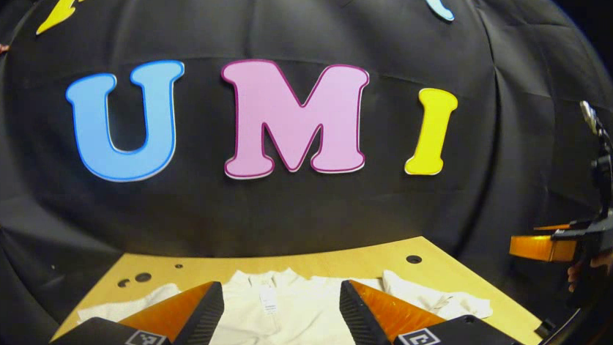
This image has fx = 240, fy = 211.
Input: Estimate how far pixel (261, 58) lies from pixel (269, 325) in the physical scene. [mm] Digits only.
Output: 661
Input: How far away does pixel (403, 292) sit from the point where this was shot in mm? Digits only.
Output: 490
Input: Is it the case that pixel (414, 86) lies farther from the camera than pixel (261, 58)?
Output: Yes.
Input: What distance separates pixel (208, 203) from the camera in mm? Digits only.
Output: 555
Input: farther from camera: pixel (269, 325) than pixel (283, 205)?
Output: No.
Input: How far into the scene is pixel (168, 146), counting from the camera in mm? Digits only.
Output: 461
